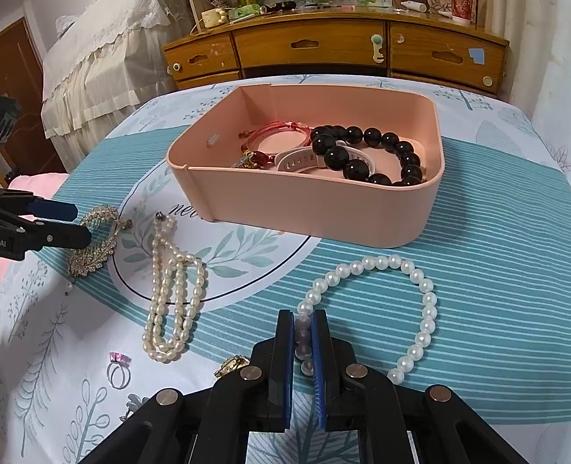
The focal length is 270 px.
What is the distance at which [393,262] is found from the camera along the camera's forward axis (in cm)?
13.8

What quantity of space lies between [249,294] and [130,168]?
0.797ft

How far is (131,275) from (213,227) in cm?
7.1

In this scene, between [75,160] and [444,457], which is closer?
[444,457]

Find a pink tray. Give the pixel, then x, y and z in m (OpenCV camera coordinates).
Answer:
[310, 211], at (0.014, -0.011, 0.147)

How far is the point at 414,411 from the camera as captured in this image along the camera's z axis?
0.190 ft

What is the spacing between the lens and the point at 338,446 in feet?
0.290

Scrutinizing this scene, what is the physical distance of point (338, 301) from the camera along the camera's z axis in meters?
0.135

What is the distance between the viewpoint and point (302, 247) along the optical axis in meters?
0.161

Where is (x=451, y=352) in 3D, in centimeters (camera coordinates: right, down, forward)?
(8.1, 5.7, 10.4)

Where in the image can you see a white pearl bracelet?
(425, 300)

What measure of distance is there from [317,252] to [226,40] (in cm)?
94.0

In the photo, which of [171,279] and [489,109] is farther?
[489,109]

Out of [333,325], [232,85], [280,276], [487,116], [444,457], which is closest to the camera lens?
[444,457]

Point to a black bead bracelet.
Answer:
(376, 150)

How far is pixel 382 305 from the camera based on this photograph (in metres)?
0.128

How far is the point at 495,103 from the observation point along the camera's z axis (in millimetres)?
261

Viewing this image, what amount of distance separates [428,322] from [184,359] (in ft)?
0.420

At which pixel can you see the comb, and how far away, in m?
(94, 242), 0.208 m

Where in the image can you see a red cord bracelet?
(279, 132)

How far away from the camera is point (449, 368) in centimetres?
9.9

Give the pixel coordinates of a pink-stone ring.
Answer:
(119, 368)

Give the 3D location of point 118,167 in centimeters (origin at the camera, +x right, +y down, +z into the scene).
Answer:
(-21.8, -8.8, 29.7)
